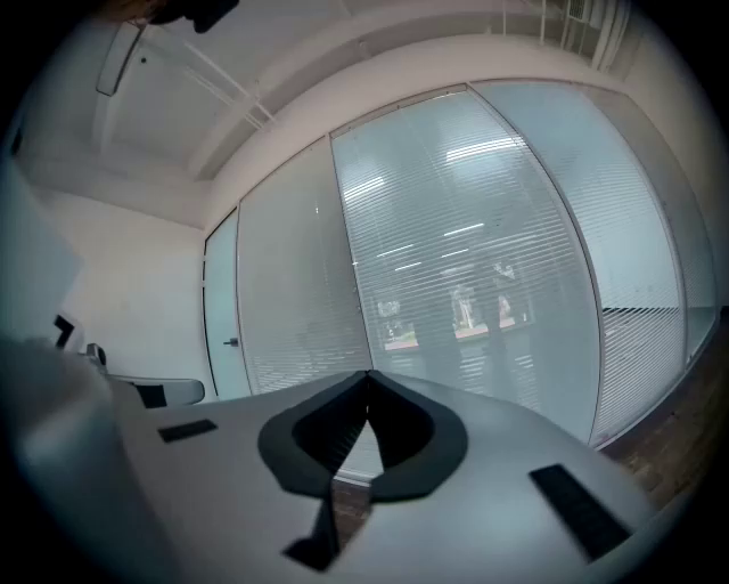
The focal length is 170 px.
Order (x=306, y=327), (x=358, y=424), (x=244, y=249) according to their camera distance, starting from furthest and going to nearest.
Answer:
(x=244, y=249)
(x=306, y=327)
(x=358, y=424)

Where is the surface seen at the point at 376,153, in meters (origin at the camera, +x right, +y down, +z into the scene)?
(0.063, -0.778, 0.839)

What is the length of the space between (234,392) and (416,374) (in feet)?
5.550

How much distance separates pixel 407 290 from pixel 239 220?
1.562m

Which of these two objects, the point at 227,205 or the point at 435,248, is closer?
the point at 435,248

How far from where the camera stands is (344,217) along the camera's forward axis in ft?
2.893

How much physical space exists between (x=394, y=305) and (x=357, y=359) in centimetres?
32.9

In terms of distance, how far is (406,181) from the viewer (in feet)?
2.523

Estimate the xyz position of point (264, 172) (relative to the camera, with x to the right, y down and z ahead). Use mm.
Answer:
(-879, -1015, 1209)

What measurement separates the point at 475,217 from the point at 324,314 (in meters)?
0.869

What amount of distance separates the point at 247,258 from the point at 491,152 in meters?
1.724

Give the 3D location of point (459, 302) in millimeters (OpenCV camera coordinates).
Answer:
(391, 58, 661)

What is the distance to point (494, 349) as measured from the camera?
1.943ft

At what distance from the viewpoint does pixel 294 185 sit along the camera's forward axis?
1.052 m

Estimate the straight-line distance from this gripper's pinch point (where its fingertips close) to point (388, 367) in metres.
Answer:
0.725

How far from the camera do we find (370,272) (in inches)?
31.99

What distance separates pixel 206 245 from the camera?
5.282 ft

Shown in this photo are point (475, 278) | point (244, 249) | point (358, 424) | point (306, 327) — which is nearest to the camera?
point (358, 424)

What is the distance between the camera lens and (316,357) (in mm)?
898

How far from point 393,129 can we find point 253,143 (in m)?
1.723

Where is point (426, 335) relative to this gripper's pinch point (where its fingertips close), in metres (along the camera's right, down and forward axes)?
(0.270, 0.149, 0.597)

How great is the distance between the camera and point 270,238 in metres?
1.097

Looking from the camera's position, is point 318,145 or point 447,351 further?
point 318,145

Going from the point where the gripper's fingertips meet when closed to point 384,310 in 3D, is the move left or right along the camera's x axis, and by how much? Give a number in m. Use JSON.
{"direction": "right", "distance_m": 0.094}

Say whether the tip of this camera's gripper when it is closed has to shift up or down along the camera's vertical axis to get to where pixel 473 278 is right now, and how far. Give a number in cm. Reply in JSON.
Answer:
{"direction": "up", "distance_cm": 9.5}

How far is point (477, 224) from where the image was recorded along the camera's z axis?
2.116ft
